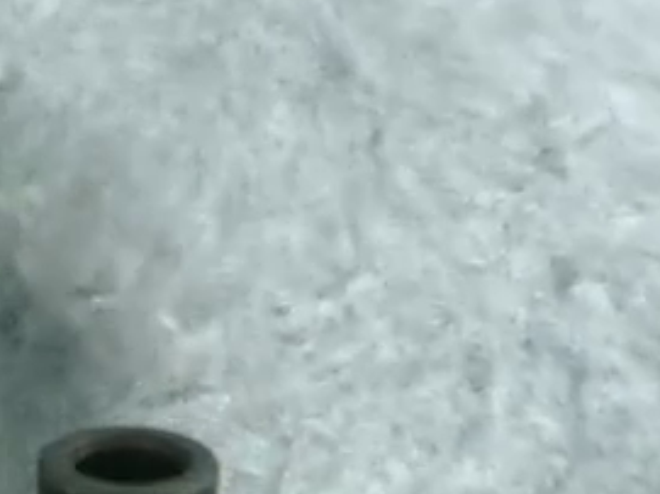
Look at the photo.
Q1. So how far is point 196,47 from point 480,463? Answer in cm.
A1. 9 cm.

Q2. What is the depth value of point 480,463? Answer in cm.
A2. 18 cm.

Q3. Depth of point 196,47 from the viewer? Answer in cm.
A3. 19 cm.

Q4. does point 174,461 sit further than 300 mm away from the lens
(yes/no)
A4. No.

